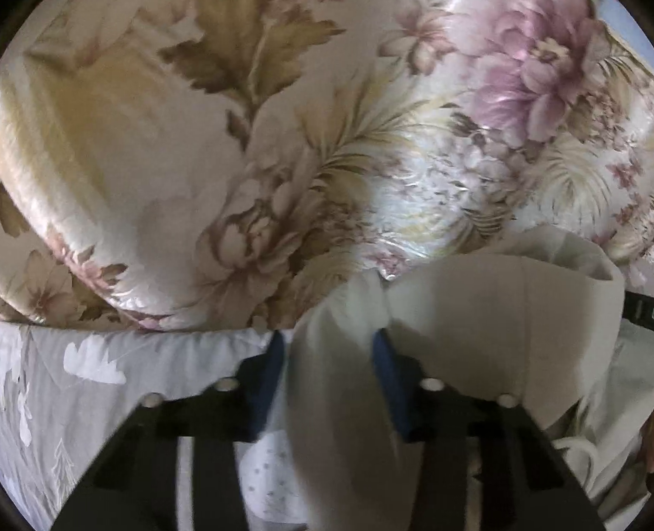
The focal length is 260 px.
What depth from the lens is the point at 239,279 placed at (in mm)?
174

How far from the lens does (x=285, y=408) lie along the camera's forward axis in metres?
0.112

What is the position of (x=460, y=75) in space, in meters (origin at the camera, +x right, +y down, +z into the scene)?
(0.081, -0.115, 0.111)

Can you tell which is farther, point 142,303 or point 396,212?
point 396,212

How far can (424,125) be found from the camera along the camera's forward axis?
0.154m

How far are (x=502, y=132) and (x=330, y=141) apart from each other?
0.399 ft

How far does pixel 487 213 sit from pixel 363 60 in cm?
14.5

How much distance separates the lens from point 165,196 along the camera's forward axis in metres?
0.095

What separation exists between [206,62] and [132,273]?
4.02 inches

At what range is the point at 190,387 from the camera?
116 mm

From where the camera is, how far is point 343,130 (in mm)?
174

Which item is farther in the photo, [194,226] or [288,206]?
[288,206]

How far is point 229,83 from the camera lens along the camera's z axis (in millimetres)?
91

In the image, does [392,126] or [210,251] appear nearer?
[210,251]

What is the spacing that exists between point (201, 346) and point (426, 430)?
12.1 cm

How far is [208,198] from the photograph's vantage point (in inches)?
4.67

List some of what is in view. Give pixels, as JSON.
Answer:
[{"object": "pale grey-white cloth garment", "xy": [476, 328]}]

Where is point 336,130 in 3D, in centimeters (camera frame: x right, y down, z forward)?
(0.7, -9.8, 17.2)
